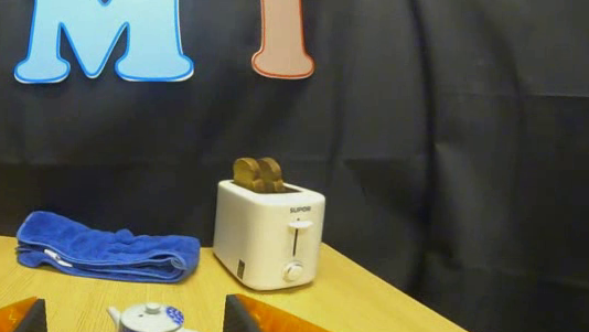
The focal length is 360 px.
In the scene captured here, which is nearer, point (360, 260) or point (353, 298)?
point (353, 298)

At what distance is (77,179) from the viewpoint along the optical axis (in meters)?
0.569

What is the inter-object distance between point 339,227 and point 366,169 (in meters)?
0.162

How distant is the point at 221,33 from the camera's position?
0.670 m

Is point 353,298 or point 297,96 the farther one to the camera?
point 297,96

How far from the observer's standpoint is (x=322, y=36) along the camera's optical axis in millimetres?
796

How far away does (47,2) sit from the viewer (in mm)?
494

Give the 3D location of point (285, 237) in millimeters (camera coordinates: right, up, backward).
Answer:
(-9, -117, -513)

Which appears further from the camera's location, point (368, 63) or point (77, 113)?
point (368, 63)

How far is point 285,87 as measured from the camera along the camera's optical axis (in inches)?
29.87

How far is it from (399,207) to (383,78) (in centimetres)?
32.4

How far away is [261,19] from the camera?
717 mm

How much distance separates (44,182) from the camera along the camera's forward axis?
0.539 m

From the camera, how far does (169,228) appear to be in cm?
67.5

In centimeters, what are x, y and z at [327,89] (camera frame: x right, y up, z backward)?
(8.4, 19.2, -80.8)

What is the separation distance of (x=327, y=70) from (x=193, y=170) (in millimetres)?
405

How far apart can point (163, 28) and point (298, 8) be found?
330 mm
